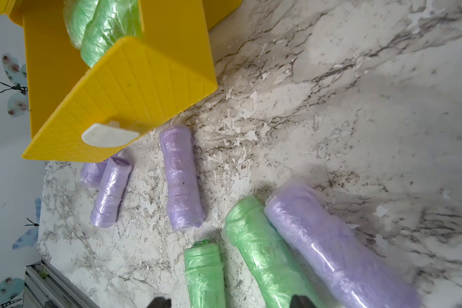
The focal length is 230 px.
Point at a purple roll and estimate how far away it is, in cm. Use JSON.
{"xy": [384, 302], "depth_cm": 12.6}
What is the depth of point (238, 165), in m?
0.230
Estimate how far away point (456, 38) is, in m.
0.138
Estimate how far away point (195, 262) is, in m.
0.216
